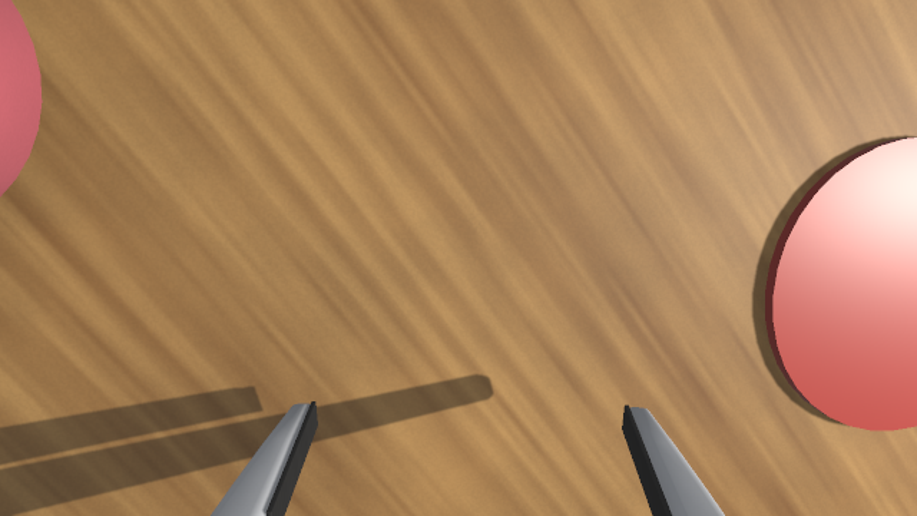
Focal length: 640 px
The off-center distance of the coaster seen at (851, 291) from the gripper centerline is 11.9cm right.
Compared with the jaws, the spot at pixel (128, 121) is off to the left.
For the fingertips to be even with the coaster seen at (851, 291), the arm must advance 4.4cm.
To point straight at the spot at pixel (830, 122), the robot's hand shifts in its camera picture up.
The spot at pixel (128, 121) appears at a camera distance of 16.3cm.
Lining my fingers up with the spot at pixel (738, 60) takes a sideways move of 7.7cm right.
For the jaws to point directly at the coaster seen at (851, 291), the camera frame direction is up.
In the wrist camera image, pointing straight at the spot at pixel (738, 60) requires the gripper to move up.
